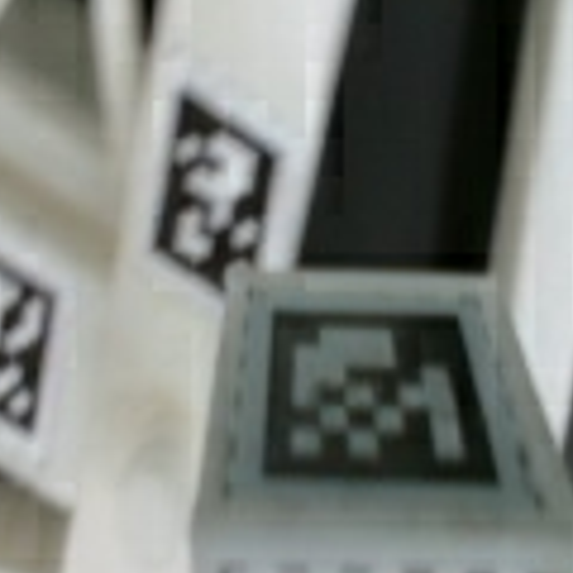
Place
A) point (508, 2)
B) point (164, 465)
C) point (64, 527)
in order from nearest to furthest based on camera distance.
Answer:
1. point (164, 465)
2. point (508, 2)
3. point (64, 527)

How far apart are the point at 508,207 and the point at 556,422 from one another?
39 mm

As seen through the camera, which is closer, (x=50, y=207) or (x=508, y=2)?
(x=50, y=207)

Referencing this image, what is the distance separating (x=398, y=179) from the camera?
0.789ft

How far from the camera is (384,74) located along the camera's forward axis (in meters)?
0.23

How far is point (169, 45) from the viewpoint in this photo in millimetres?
138

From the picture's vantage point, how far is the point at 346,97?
0.776 feet

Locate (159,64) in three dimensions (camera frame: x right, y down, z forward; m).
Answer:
(-0.023, -0.023, 0.138)

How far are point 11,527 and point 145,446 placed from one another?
0.427 ft

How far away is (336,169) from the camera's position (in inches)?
9.50

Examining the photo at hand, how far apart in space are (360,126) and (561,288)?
0.07 m

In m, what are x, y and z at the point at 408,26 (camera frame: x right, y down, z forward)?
(0.037, -0.045, 0.231)

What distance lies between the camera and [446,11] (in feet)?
0.75

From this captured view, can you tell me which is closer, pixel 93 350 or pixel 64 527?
pixel 93 350

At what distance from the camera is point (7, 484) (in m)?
0.27

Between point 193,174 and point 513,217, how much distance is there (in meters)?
0.12

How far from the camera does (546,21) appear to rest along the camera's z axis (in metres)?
0.21

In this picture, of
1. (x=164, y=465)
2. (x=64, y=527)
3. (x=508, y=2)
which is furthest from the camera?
(x=64, y=527)

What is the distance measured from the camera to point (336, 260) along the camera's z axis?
0.25 meters

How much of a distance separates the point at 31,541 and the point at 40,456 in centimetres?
10.7

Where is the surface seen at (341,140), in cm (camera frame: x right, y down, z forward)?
(1.7, -2.6, 23.9)
